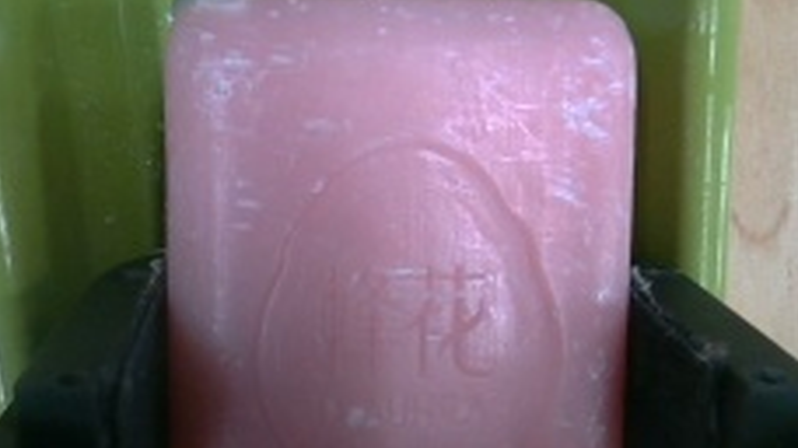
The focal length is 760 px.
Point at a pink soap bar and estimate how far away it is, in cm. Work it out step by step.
Pixel: (400, 120)
Endpoints: (173, 329), (621, 329)
Apparent size = 621 - 173 = 448 px
True size ≈ 4.7 cm
Depth = focal length * true size / apparent size = 760 * 4.7 / 448 = 8.0 cm
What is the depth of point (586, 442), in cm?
8.1
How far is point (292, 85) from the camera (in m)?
0.074
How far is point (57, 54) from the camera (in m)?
0.096
